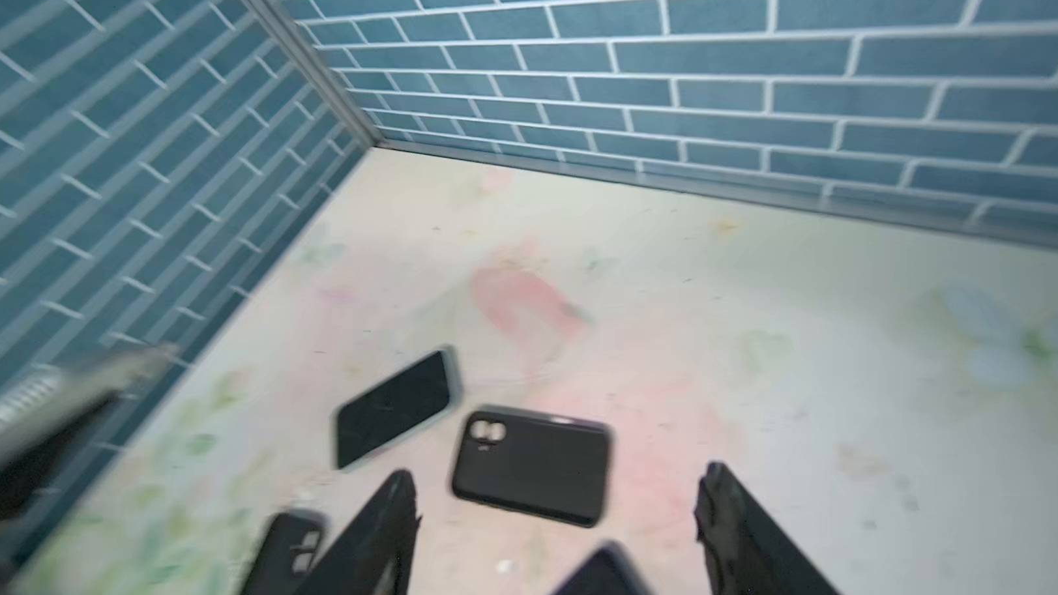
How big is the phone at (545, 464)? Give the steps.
Actual span ≈ 15.0 cm
Endpoints: (459, 446), (607, 478)
Span in pixels = √((607 − 459)² + (478 − 446)²) = 151 px
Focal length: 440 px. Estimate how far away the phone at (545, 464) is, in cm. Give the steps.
Distance from the camera = focal length × actual span / span in pixels = 440 × 15.0 / 151 = 43.7 cm
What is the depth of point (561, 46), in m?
0.50
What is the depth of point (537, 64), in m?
0.54
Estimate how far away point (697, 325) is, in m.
0.44
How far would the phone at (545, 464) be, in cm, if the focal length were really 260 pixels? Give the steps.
Distance from the camera = focal length × actual span / span in pixels = 260 × 15.0 / 151 = 25.8 cm
